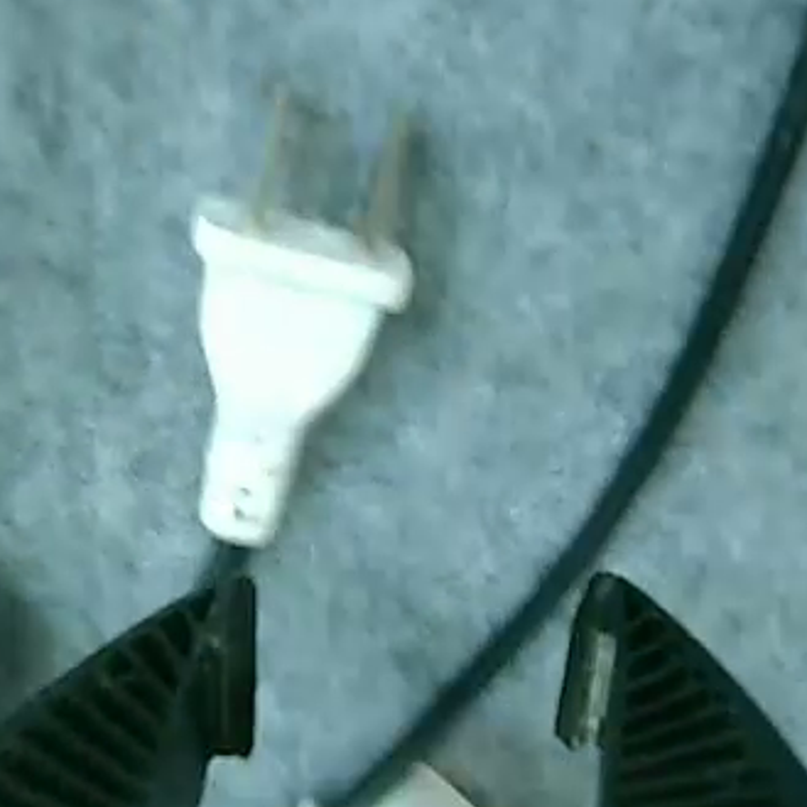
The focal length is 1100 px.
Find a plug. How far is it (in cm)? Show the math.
Pixel: (300, 290)
Opposite edges: (200, 319), (379, 321)
Size in pixels = sqrt((379 - 200)^2 + (321 - 319)^2) = 179 px
True size: about 2.1 cm
Depth = focal length * true size / size in pixels = 1100 * 2.1 / 179 = 12.9 cm
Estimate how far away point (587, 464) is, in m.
0.155
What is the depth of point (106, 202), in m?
0.134
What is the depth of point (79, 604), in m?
0.157
